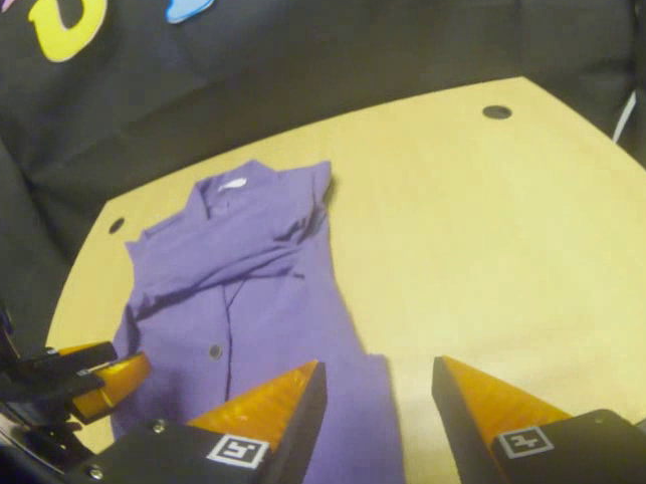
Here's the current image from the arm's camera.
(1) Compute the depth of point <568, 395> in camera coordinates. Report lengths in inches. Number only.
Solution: 7.4
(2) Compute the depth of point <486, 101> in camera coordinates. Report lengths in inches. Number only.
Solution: 21.0
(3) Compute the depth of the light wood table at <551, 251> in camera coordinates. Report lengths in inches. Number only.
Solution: 11.4
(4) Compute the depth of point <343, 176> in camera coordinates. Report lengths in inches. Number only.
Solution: 20.0
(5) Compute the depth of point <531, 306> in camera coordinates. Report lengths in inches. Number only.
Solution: 10.1
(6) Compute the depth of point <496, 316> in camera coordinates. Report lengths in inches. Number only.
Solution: 10.4
